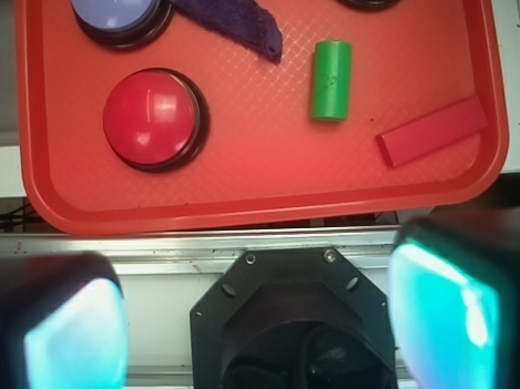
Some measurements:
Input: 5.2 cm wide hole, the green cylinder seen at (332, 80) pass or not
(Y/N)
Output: Y
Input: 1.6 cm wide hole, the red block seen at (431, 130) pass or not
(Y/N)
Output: N
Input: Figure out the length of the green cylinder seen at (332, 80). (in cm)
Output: approximately 6.2 cm
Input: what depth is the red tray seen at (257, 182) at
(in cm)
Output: approximately 30.4 cm
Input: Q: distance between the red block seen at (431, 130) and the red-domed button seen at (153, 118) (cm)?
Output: approximately 22.4 cm
